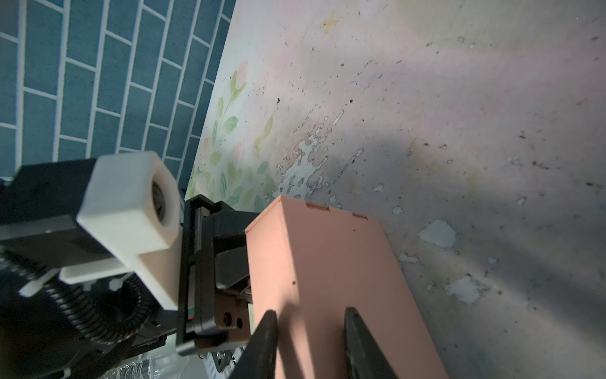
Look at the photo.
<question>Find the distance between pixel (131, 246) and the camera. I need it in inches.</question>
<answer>3.3 in</answer>
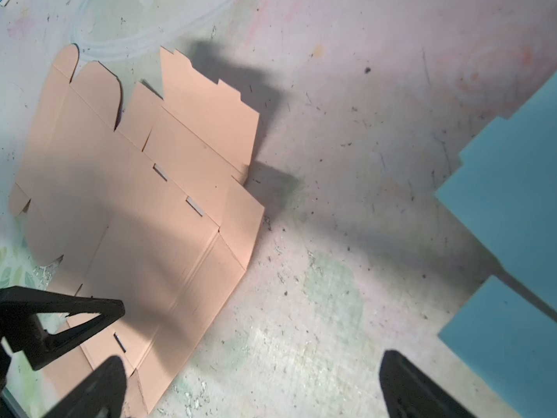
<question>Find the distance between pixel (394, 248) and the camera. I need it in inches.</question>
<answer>5.9 in</answer>
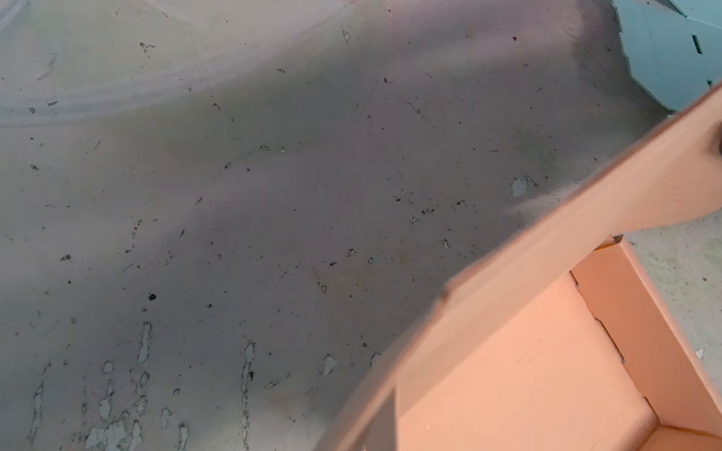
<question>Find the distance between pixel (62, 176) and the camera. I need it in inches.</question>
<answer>9.4 in</answer>
